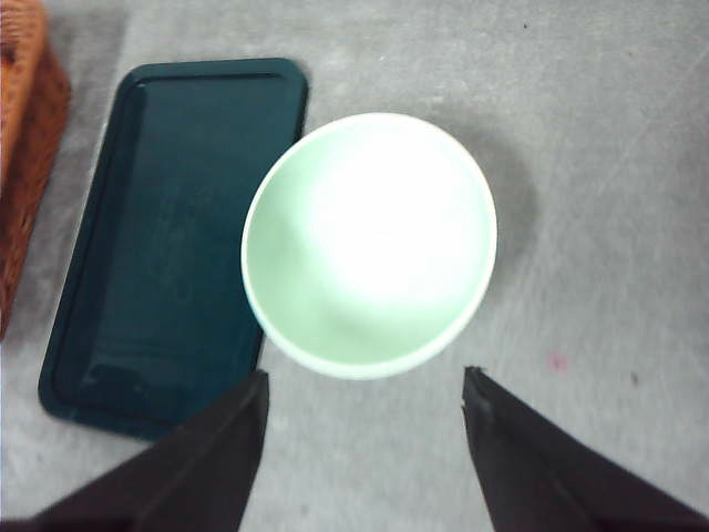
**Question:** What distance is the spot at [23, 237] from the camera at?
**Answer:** The camera is separated from the spot at [23, 237] by 387 mm.

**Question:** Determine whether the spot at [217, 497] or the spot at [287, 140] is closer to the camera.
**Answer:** Between the spot at [217, 497] and the spot at [287, 140], the one closer to the camera is the spot at [217, 497].

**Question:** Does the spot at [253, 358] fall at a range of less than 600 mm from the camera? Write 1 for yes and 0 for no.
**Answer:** 1

